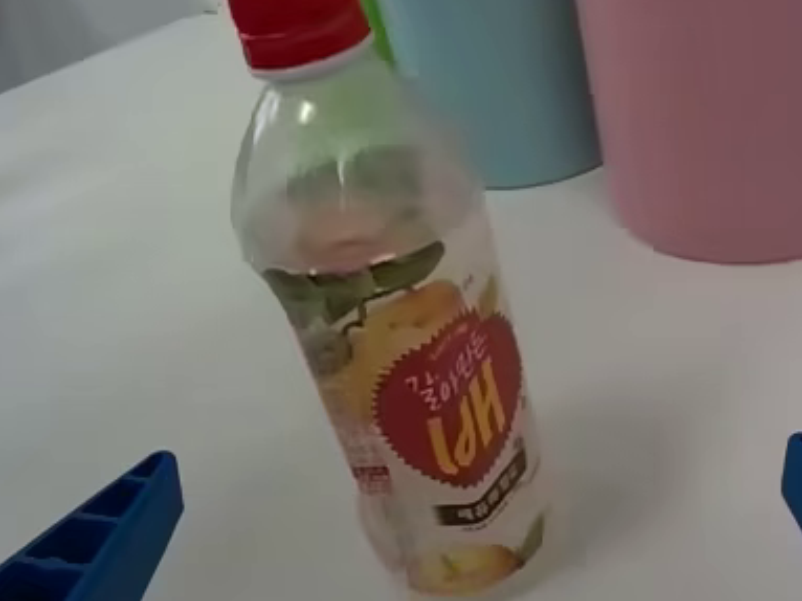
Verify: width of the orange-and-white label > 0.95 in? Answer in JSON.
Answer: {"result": true}
